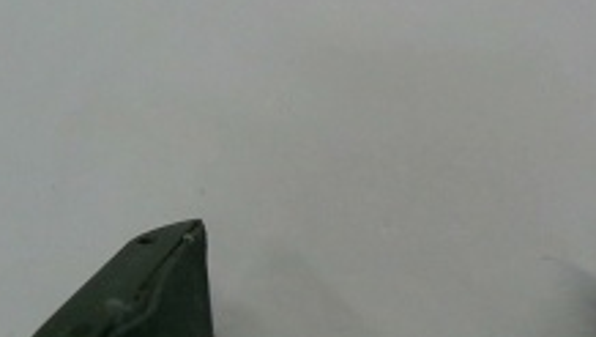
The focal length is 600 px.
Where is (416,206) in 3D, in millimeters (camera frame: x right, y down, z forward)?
(26, 8, 125)

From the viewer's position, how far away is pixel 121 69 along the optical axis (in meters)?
0.152

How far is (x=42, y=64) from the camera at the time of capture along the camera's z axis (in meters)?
0.155

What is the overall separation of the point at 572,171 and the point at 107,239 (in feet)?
0.330

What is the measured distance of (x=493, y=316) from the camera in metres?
0.110

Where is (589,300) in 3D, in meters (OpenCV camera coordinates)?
(0.058, 0.026, 0.110)

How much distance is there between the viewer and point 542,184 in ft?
0.412

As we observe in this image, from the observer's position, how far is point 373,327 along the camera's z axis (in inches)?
4.35

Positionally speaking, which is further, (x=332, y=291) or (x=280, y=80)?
(x=280, y=80)

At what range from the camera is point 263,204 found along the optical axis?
5.02 inches

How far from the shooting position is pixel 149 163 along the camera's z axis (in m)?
0.135

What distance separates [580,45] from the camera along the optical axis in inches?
5.83

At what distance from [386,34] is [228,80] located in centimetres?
4.2

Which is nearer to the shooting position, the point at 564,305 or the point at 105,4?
the point at 564,305

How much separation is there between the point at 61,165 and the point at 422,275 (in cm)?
8.1

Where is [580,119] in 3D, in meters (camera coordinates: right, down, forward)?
(0.067, -0.012, 0.135)

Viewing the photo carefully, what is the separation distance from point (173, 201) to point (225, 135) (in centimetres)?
1.9

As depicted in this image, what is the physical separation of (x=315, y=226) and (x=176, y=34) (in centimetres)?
6.5

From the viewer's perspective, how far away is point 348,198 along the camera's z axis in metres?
0.127

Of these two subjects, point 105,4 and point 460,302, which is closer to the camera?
point 460,302
